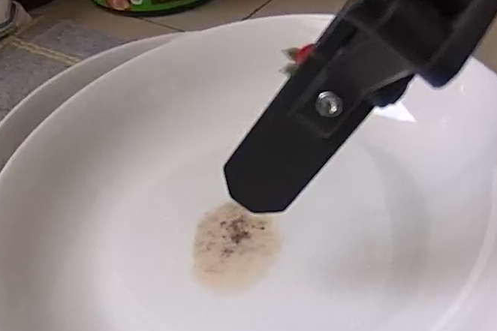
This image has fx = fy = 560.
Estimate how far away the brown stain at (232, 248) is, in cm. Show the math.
Physical size ~ 2.7 cm
Opposite edges: (195, 235), (272, 263)
Size in pixels = sqrt((272 - 195)**2 + (263 - 235)**2) = 82 px
Distance = focal length * physical size / size in pixels = 560 * 2.7 / 82 = 18.4 cm
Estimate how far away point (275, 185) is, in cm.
13.2
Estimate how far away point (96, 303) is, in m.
0.17
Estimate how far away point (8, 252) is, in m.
0.16
